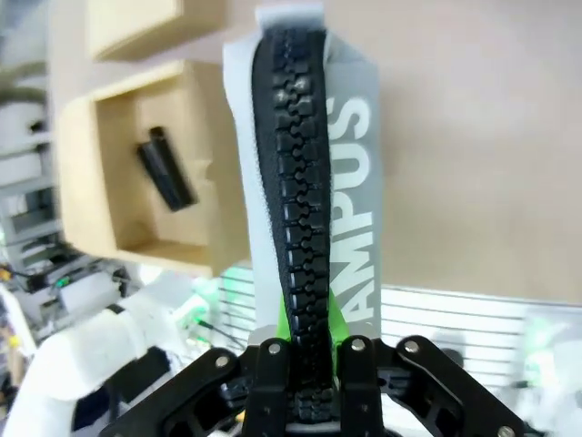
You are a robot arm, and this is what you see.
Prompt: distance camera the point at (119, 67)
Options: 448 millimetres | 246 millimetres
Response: 448 millimetres

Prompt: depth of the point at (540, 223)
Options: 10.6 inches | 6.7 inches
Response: 10.6 inches

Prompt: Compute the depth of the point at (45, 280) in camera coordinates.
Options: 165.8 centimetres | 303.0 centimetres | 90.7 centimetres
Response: 165.8 centimetres

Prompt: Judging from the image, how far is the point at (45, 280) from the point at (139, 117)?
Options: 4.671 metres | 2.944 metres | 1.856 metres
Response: 1.856 metres

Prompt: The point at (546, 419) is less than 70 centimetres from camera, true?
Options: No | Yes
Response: Yes

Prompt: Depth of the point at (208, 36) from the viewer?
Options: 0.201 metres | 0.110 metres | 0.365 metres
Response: 0.365 metres

